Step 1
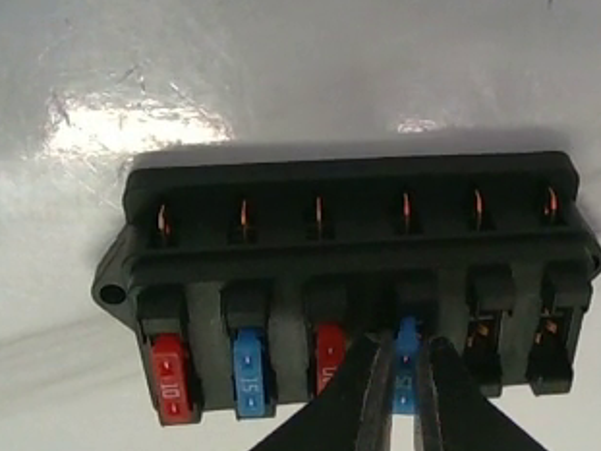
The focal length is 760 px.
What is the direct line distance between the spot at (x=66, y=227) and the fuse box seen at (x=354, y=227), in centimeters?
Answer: 6.2 cm
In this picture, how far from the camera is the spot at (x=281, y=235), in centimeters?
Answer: 15.1 cm
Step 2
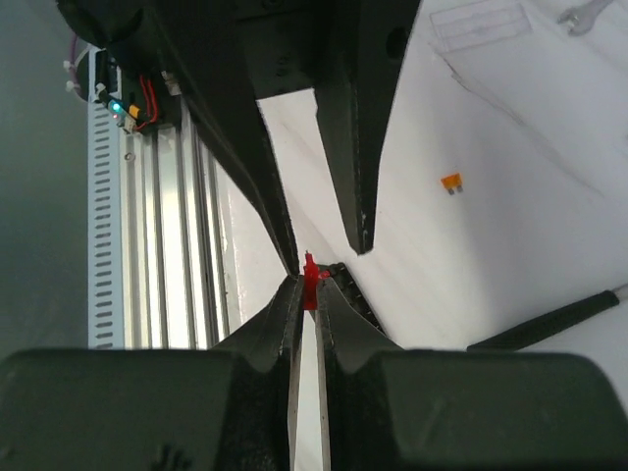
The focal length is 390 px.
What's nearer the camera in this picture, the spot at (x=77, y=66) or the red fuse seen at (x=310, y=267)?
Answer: The red fuse seen at (x=310, y=267)
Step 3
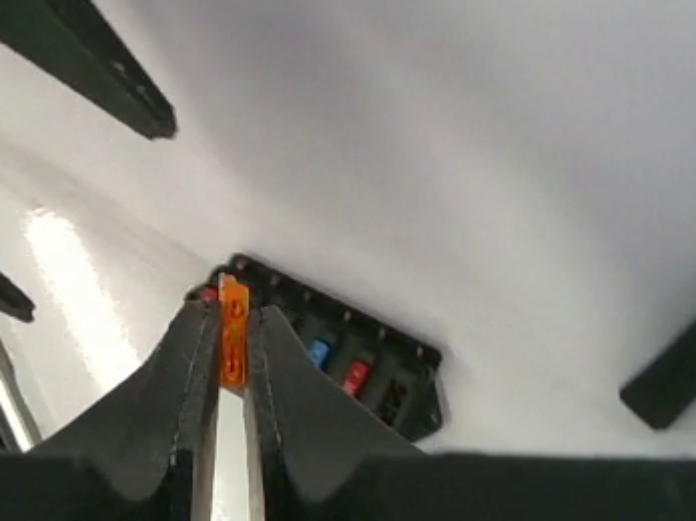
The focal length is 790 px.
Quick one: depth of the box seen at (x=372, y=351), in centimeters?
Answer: 28.9 cm
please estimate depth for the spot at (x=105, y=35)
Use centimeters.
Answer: 17.4 cm
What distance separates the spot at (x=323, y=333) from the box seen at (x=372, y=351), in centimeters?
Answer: 1.8 cm
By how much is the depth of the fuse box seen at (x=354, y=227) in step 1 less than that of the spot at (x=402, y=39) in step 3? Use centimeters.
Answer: 18.1 cm
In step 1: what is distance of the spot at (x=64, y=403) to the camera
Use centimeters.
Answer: 20.0 cm
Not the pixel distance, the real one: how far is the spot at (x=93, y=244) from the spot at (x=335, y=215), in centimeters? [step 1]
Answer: 5.5 cm
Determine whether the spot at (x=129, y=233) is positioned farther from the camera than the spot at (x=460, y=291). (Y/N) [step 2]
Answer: Y
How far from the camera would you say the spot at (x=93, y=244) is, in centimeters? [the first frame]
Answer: 17.2 cm
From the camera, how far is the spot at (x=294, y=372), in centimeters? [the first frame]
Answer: 15.6 cm
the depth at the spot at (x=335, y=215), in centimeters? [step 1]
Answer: 15.3 cm
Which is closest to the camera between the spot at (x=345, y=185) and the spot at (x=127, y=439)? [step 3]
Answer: The spot at (x=127, y=439)
